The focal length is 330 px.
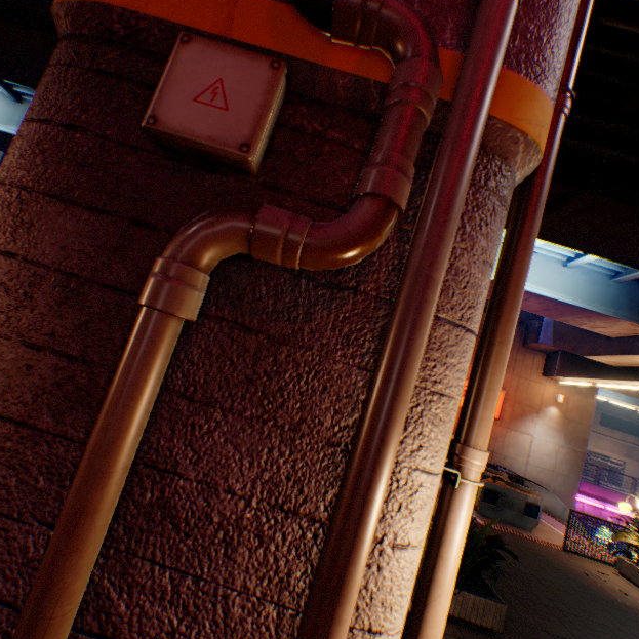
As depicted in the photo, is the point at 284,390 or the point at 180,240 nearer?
the point at 180,240

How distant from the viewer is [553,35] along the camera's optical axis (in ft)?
6.63

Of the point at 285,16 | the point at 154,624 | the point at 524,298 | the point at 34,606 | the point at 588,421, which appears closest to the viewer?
the point at 34,606

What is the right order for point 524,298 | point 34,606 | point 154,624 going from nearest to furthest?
1. point 34,606
2. point 154,624
3. point 524,298

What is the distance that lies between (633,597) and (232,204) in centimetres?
1230

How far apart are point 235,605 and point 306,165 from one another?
2296 millimetres

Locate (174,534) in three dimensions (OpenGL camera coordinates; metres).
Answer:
(-0.71, -1.06, -1.60)

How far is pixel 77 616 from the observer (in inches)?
60.9

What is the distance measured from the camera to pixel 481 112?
157 cm

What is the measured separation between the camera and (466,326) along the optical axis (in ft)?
6.02

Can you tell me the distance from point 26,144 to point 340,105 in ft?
6.03

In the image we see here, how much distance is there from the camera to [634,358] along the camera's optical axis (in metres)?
12.6

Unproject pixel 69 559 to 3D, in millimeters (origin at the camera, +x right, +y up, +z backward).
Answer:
(-988, -948, -1279)

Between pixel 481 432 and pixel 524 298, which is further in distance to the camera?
pixel 524 298

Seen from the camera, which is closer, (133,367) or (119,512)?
(133,367)

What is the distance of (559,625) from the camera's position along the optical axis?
5.64 m

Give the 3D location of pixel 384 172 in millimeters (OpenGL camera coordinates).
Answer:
(296, 672, -1512)

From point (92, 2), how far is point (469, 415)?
3427 millimetres

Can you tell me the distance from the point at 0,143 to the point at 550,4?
62.7 ft

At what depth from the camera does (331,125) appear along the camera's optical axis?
191cm

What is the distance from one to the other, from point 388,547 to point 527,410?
20882 mm

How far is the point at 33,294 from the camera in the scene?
1.75 metres

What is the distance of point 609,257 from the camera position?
824 centimetres
